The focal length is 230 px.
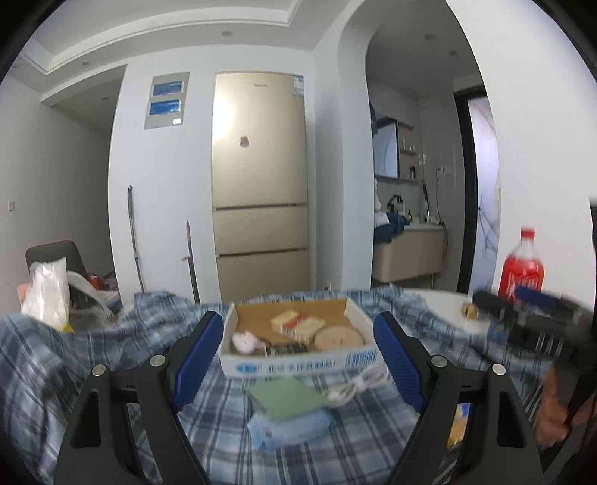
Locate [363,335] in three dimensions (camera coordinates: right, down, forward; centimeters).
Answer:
(11.7, 15.1, 38.3)

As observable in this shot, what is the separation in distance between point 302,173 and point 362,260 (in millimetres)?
716

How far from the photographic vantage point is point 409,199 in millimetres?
2064

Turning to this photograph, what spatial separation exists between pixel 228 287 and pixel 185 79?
1.68 meters

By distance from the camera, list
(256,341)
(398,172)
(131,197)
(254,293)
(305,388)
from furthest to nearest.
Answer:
1. (398,172)
2. (131,197)
3. (254,293)
4. (256,341)
5. (305,388)

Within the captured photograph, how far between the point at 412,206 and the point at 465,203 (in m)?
0.58

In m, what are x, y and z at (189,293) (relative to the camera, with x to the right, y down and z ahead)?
(-0.856, 0.332, 1.639)

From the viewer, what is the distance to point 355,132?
1.34 meters

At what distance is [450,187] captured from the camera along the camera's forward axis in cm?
177.9

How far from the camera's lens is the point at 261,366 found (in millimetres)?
275

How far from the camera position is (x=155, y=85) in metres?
1.22

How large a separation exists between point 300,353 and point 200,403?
161 mm

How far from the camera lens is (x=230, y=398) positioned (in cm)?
24.0

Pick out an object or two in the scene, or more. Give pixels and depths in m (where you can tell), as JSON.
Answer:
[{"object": "pink plush hair tie", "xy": [244, 341]}, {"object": "shallow cardboard box", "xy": [299, 364], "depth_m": 0.282}, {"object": "blue plaid cloth", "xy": [74, 373]}, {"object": "plastic bag", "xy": [46, 295]}, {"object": "round tan puff", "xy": [338, 338], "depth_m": 0.358}, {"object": "red-and-cream packet", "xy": [296, 322], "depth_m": 0.406}]

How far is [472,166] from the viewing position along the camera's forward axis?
1.50 metres

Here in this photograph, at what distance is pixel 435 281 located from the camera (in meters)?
2.05

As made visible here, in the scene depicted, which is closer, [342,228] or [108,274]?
[342,228]

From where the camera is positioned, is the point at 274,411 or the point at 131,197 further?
the point at 131,197
